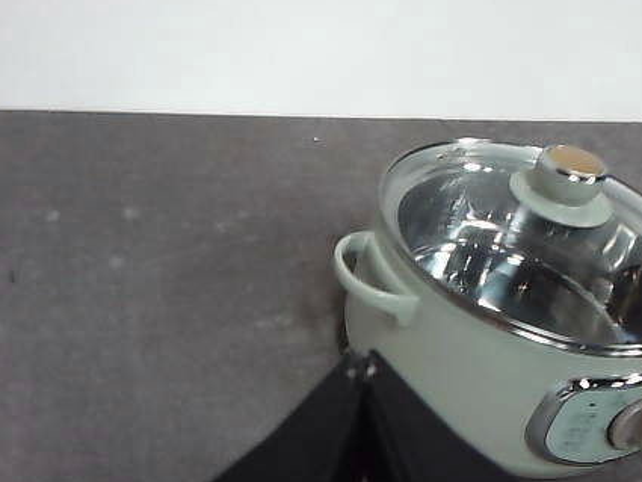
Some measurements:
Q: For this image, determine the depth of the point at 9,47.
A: 28.2 inches
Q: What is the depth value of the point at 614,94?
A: 39.8 inches
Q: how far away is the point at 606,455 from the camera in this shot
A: 16.5 inches
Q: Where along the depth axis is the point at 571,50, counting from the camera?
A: 36.8 inches
